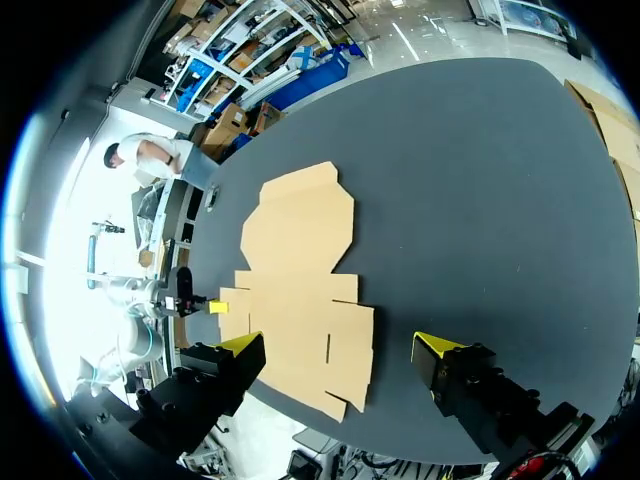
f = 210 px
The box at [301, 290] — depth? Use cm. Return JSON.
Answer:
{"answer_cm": 32.4}
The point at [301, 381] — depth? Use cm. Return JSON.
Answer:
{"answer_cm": 28.9}
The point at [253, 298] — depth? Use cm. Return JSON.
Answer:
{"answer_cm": 39.0}
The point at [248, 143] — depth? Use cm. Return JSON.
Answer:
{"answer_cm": 58.3}
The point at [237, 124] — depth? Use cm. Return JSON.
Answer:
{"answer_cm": 158.7}
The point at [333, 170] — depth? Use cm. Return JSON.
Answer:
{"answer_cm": 33.4}
